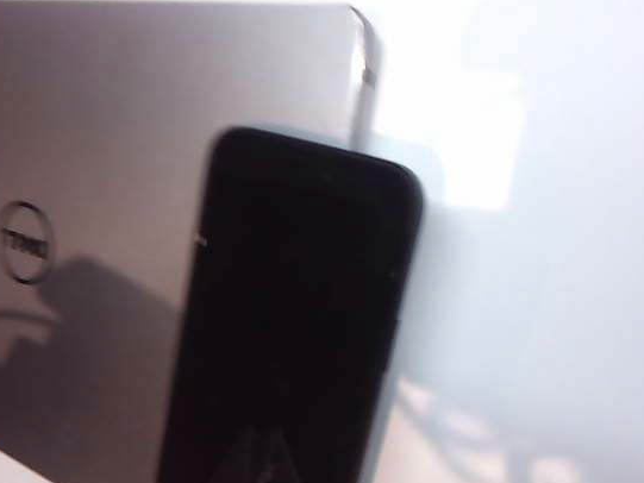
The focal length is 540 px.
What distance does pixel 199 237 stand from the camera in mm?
197

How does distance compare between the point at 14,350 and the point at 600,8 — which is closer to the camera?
the point at 600,8

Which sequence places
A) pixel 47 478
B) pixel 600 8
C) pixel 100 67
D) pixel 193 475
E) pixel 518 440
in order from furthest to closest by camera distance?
pixel 47 478 → pixel 100 67 → pixel 193 475 → pixel 518 440 → pixel 600 8

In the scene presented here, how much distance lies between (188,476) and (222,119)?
138 millimetres

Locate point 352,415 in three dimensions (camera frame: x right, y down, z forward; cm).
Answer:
(1.0, 5.7, 17.6)

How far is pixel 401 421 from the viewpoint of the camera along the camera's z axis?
0.666 feet

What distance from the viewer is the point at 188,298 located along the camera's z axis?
20.2 cm

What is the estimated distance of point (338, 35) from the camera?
0.180 m

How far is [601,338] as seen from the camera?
0.172 meters

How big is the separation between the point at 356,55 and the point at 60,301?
17.7 centimetres

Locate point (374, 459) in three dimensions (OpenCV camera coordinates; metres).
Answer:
(0.020, 0.084, 0.209)

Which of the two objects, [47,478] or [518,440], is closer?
[518,440]

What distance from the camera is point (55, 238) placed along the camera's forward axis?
25.1 cm

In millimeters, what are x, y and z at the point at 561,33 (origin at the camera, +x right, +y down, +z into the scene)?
(74, -65, 170)

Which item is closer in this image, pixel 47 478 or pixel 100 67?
pixel 100 67

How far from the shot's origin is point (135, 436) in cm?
23.7

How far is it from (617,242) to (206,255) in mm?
135

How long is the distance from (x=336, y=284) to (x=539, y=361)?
72 mm

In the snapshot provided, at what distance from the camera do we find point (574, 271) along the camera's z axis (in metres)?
0.174

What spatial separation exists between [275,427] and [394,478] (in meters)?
0.052

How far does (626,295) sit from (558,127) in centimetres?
5.6

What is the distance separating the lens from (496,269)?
18.4 cm

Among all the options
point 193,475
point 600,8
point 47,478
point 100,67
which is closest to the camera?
point 600,8
